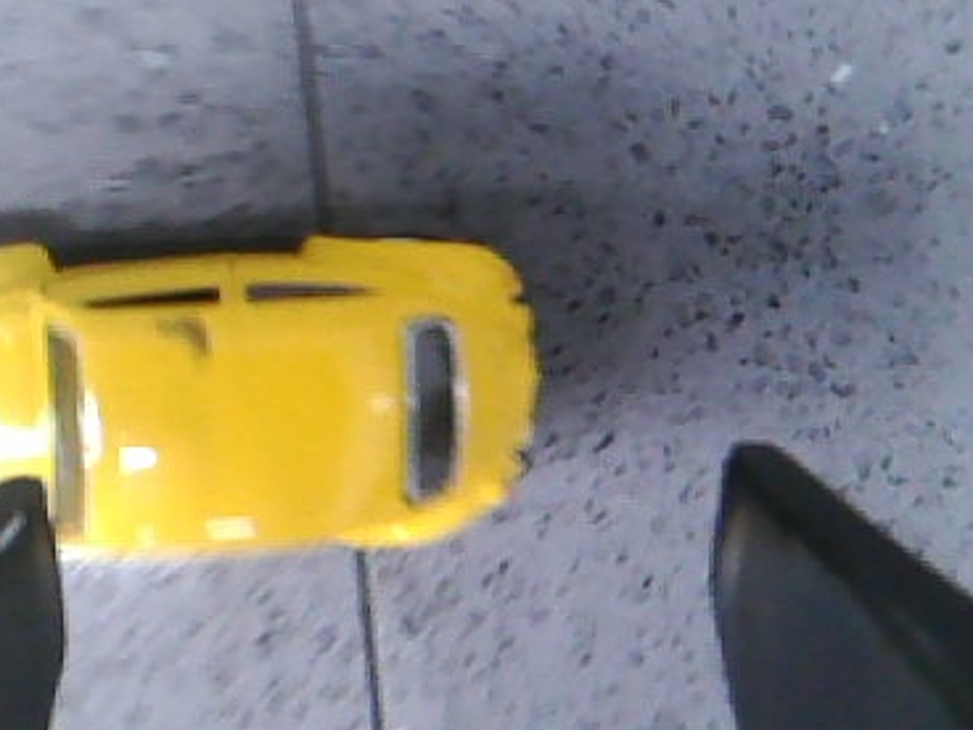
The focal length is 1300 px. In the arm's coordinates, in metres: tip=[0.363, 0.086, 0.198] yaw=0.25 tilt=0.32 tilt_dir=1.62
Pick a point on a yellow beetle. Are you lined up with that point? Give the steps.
Yellow beetle: pixel (329, 392)
Going straight down, the gripper lands at: (380, 435)
Error right in the picture ≈ -0.006 m
Error up in the picture ≈ 0.006 m
Picture right, in the arm's axes = (cos(yaw), sin(yaw)) = (cos(0.25), sin(0.25)) = (0.969, 0.247)
Picture up, in the arm's axes = (-sin(yaw), cos(yaw)) = (-0.247, 0.969)
Move = error right × picture right + error up × picture up = -0.006 × (0.969, 0.247) + 0.006 × (-0.247, 0.969) = (-0.007, 0.004) m
Target = tip + move = (0.363, 0.086) + (-0.007, 0.004) = (0.356, 0.090) m
Length of the move = √((-0.007)² + 0.004²) = 0.008 m
Lined up (within 0.02 m)? 0.008 < 0.02, so yes
